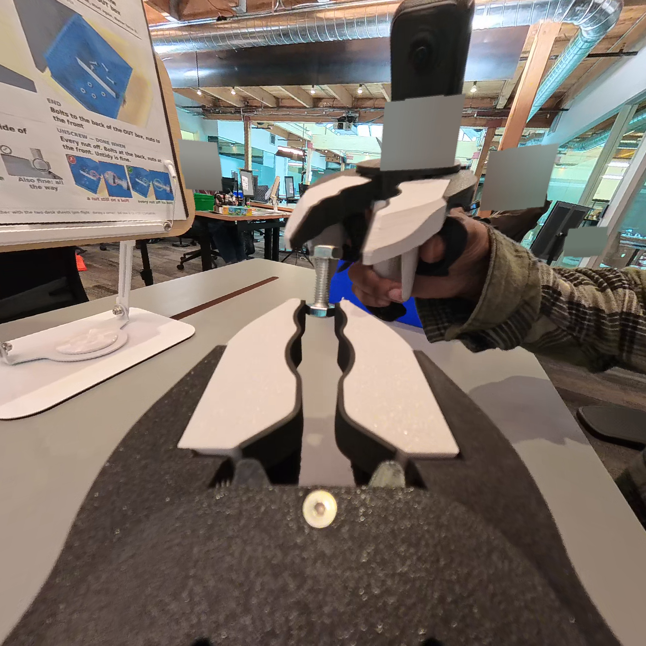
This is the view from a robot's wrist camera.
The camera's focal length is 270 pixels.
Of the spot at (617,400) and the spot at (316,509), the more distant from the viewpoint is the spot at (617,400).
The distance between the lens and the spot at (590,264) is 317.7 cm.
From where the picture was taken, the spot at (124,311) is about 41.4 cm away.
Seen from the camera, the spot at (77,359) lies at a depth of 32.4 cm.
